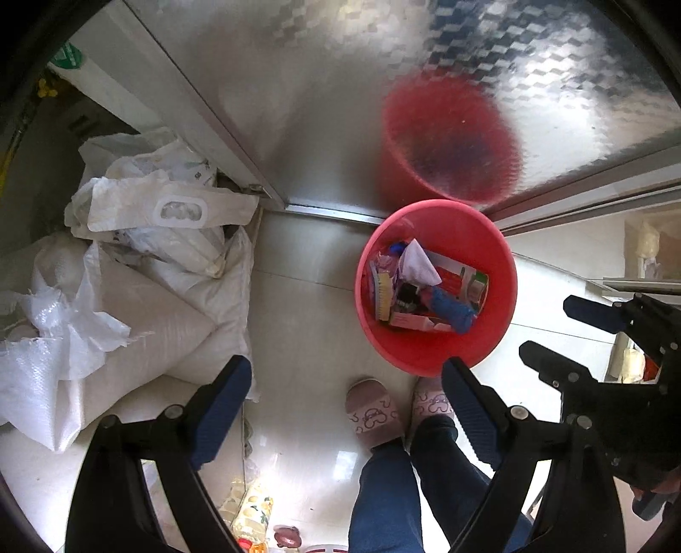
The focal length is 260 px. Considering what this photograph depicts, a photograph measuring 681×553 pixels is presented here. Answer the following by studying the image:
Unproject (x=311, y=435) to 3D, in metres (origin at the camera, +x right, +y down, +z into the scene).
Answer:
(-0.077, 0.358, 0.553)

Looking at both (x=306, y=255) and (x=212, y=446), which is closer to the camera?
(x=212, y=446)

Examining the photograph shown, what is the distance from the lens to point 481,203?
0.289 m

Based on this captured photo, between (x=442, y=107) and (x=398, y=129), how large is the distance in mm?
49

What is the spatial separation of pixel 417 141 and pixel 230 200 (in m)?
0.270

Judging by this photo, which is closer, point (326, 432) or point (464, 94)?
point (464, 94)

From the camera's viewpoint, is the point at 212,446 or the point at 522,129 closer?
the point at 212,446

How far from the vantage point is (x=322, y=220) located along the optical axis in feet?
1.747

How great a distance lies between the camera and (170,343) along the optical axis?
1.024 feet

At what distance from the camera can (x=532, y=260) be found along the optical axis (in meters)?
0.529

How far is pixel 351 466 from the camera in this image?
0.561 meters

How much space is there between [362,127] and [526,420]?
0.723 ft

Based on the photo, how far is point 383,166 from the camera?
0.847 feet

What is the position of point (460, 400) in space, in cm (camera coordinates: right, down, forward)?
(4.6, 4.5, 8.9)

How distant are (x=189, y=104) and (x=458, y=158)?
0.230 meters

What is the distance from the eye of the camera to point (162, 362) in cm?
29.7

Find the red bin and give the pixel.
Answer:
(502, 272)

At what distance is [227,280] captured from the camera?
1.338ft
